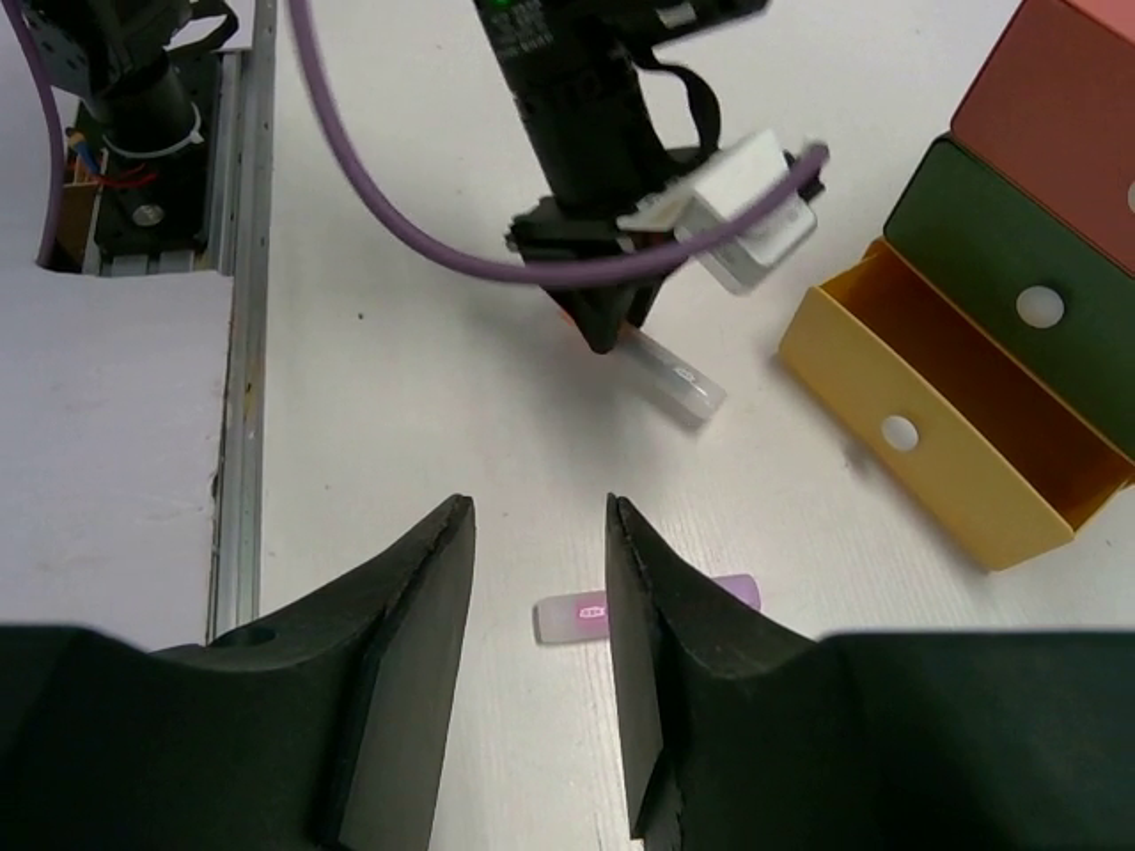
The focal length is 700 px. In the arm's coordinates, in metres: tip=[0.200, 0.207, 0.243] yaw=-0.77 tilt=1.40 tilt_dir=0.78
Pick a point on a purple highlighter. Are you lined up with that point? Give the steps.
Purple highlighter: at (570, 619)
Where the gripper would land if it went straight down: (519, 693)
Offset right in the image ≈ 0.025 m
Offset up in the image ≈ 0.035 m
Image right, in the arm's axes = (cos(yaw), sin(yaw)) = (cos(-0.77), sin(-0.77)) = (0.718, -0.696)
Image up, in the arm's axes = (-sin(yaw), cos(yaw)) = (0.696, 0.718)
Move = offset right × image right + offset up × image up = 0.025 × (0.718, -0.696) + 0.035 × (0.696, 0.718) = (0.042, 0.008) m
Target = tip + move = (0.200, 0.207) + (0.042, 0.008) = (0.242, 0.215) m
Length of the move = √(0.042² + 0.008²) = 0.043 m
Lined up (within 0.02 m)? 0.043 ≥ 0.02, so no
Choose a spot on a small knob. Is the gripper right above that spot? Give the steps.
Small knob: at (1038, 305)
Where the gripper would land if it went straight down: (519, 693)
Offset right in the image ≈ 0.249 m
Offset up in the image ≈ 0.167 m
Image right, in the arm's axes = (cos(yaw), sin(yaw)) = (cos(-0.77), sin(-0.77)) = (0.718, -0.696)
Image up, in the arm's axes = (-sin(yaw), cos(yaw)) = (0.696, 0.718)
Move = offset right × image right + offset up × image up = 0.249 × (0.718, -0.696) + 0.167 × (0.696, 0.718) = (0.295, -0.053) m
Target = tip + move = (0.200, 0.207) + (0.295, -0.053) = (0.495, 0.154) m
Length of the move = √(0.295² + (-0.053)²) = 0.300 m
Lined up (within 0.02 m)? 0.300 ≥ 0.02, so no
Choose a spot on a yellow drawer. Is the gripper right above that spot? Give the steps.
Yellow drawer: at (983, 444)
Where the gripper would land if it went straight down: (519, 693)
Offset right in the image ≈ 0.229 m
Offset up in the image ≈ 0.110 m
Image right, in the arm's axes = (cos(yaw), sin(yaw)) = (cos(-0.77), sin(-0.77)) = (0.718, -0.696)
Image up, in the arm's axes = (-sin(yaw), cos(yaw)) = (0.696, 0.718)
Move = offset right × image right + offset up × image up = 0.229 × (0.718, -0.696) + 0.110 × (0.696, 0.718) = (0.241, -0.080) m
Target = tip + move = (0.200, 0.207) + (0.241, -0.080) = (0.441, 0.127) m
Length of the move = √(0.241² + (-0.080)²) = 0.254 m
Lined up (within 0.02 m)? 0.254 ≥ 0.02, so no
